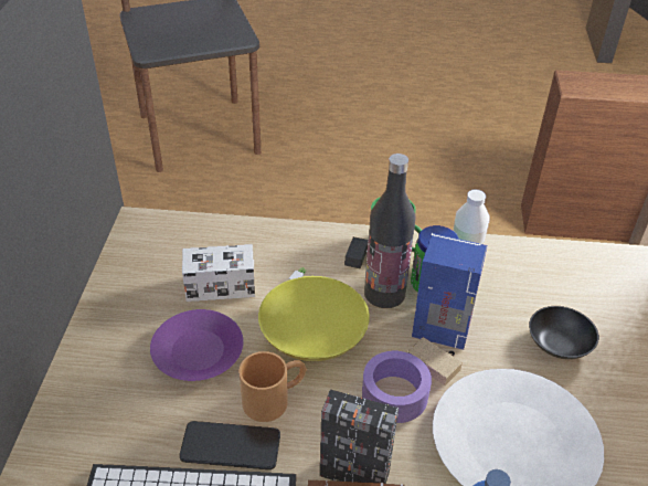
Operator: What's the camera's distance to the spot at (348, 429)?
Robot: 3.4 feet
Operator: Give me the depth of the box @ (357, 439).
Robot: 3.4 feet
Operator: Let me know whether the plate @ (197, 345) is farther from the camera than 1.7 feet. Reply YES or NO.
Robot: YES
Operator: Which is farther out, the spot at (191, 231) or the spot at (486, 380)?
Robot: The spot at (191, 231)
Operator: Depth of the spot at (104, 211) minus depth of the spot at (112, 483)?
Robot: 1.3 feet
Operator: From where this photo was taken, how far away is the bowl @ (314, 318)?
Robot: 4.4 feet
Operator: distance camera the spot at (32, 31)
Robot: 3.7 feet
